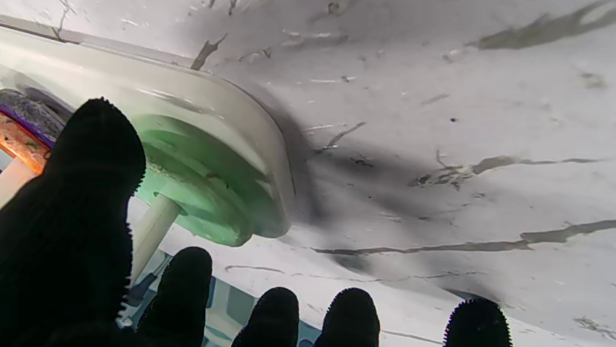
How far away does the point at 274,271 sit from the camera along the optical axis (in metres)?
0.25

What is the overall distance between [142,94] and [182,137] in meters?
0.02

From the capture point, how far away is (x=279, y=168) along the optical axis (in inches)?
4.42

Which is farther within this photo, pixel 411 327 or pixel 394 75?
pixel 411 327

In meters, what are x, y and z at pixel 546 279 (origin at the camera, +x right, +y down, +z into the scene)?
(0.063, 0.028, 0.118)

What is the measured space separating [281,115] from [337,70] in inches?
1.02

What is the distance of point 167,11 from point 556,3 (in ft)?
0.25

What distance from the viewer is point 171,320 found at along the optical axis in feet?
0.41

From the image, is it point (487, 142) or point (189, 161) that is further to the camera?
point (189, 161)

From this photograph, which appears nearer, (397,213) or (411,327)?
(397,213)

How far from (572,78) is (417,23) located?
0.080 ft

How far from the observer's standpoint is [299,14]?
7.9 centimetres

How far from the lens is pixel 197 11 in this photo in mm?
90

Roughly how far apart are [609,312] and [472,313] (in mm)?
33

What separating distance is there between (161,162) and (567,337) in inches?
5.56

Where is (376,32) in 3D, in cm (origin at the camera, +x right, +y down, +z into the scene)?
(1.2, -2.6, 7.6)

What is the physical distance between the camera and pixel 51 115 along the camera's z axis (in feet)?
0.46

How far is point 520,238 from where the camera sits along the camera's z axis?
10.9cm

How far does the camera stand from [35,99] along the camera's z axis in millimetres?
154

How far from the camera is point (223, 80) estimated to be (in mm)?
105

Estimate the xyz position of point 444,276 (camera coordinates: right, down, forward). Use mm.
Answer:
(45, 35, 145)

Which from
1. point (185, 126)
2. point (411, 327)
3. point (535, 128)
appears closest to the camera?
point (535, 128)

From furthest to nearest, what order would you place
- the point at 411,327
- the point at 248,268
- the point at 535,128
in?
the point at 248,268, the point at 411,327, the point at 535,128
